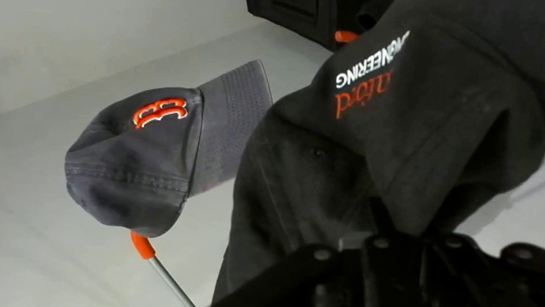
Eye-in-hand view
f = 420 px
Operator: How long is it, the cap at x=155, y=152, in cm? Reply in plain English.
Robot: Based on the photo, the length of the cap at x=155, y=152 is estimated at 20.9 cm.
